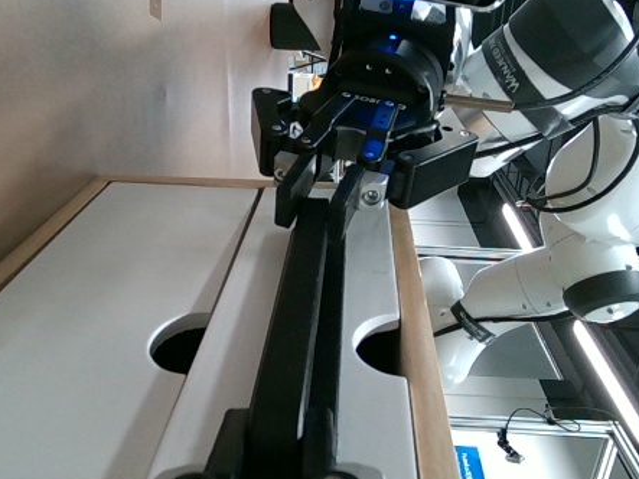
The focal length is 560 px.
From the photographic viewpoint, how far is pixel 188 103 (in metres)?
0.60

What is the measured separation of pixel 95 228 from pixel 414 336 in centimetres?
19.1

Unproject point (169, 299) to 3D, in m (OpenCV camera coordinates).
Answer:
(-0.068, 0.027, 0.253)

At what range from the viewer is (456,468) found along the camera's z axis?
0.564ft

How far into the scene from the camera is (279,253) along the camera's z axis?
0.29 m

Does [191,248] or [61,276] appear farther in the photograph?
[191,248]

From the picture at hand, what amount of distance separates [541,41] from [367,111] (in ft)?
0.70

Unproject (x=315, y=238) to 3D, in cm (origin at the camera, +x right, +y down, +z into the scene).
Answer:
(-0.2, 0.0, 23.0)

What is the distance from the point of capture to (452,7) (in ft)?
0.96

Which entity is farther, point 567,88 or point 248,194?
point 567,88

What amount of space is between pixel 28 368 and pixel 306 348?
0.12 metres

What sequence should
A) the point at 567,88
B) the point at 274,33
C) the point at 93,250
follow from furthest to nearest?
1. the point at 274,33
2. the point at 567,88
3. the point at 93,250

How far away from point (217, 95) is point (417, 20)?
0.47 metres

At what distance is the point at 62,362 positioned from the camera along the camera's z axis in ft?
0.70

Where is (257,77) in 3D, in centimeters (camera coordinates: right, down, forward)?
(-11.8, -30.7, 105.0)

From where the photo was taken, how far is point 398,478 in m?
0.17

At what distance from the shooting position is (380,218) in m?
0.32

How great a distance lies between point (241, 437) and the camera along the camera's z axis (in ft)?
0.47

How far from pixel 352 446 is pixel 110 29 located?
1.119 ft

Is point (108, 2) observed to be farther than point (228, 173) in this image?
No

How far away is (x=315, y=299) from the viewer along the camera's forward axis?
0.19 meters

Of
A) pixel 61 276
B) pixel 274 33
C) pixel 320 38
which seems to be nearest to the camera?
pixel 61 276

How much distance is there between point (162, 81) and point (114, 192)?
188mm
